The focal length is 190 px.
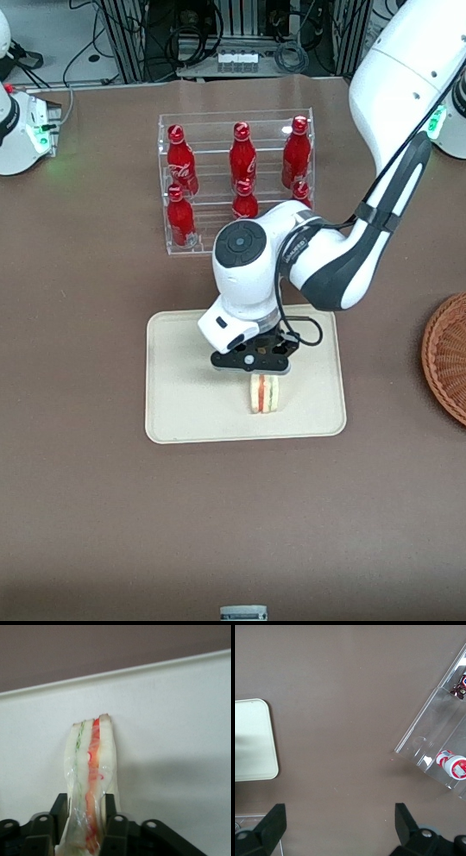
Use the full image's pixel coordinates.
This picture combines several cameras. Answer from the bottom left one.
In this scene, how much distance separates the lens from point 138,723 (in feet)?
0.739

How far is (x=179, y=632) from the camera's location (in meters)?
0.227

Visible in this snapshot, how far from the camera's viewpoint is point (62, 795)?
0.489ft

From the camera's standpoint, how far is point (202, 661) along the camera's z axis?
22.4cm

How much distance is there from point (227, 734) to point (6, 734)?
264 millimetres

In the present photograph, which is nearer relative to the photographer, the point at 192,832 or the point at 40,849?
the point at 40,849

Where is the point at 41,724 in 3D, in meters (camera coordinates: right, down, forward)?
(-0.091, -0.019, 0.228)

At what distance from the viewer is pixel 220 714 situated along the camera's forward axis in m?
0.223

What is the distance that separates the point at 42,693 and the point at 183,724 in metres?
0.173

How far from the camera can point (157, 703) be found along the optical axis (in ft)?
0.738

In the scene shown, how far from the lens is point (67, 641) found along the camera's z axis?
231 mm

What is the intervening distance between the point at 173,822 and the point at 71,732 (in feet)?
0.509

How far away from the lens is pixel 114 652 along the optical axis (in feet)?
0.750

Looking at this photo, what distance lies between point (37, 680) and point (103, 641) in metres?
0.094

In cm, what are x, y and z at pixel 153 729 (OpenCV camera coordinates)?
(4.3, -1.3, 22.5)

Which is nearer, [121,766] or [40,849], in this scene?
[40,849]

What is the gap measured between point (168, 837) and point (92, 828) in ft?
0.216

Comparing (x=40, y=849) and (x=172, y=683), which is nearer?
(x=40, y=849)

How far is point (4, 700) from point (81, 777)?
15.4cm

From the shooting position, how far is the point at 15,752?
228mm

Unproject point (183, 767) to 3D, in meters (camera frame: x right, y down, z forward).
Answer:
(0.078, 0.031, 0.223)
